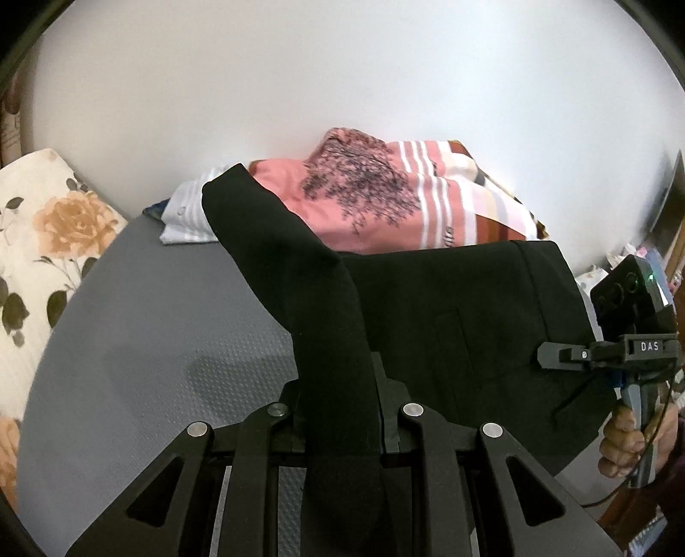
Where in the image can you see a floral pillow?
(43,239)

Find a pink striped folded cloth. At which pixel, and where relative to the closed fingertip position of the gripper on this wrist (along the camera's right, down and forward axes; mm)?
[385, 201], offset (61, -163, 227)

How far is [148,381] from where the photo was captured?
185 millimetres

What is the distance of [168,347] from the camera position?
8.59 inches

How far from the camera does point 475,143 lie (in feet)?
1.47

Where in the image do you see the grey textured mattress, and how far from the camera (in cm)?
(141, 325), 22.5 cm

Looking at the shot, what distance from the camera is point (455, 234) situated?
368 mm

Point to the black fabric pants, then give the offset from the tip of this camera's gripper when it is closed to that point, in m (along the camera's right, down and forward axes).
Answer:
[450, 309], offset (0.067, -0.023, 0.023)

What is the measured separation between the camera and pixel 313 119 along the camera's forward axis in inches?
15.46

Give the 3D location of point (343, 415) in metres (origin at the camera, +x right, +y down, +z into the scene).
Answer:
(0.000, 0.037, 0.072)

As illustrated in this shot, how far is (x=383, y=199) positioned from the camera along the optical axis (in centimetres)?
35.9

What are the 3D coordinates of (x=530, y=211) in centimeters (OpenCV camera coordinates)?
(52.8, -22.1, 57.9)

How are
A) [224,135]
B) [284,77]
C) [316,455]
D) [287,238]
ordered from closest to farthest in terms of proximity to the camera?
1. [316,455]
2. [287,238]
3. [284,77]
4. [224,135]

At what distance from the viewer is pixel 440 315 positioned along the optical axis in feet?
0.49

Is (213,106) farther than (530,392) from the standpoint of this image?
Yes

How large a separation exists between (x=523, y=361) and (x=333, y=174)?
33.5 cm

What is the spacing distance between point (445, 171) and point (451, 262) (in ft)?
1.03

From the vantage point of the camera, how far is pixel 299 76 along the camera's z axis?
0.33m

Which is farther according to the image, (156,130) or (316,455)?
(156,130)

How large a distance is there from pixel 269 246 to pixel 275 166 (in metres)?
0.32

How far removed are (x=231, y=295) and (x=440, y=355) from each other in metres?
0.24
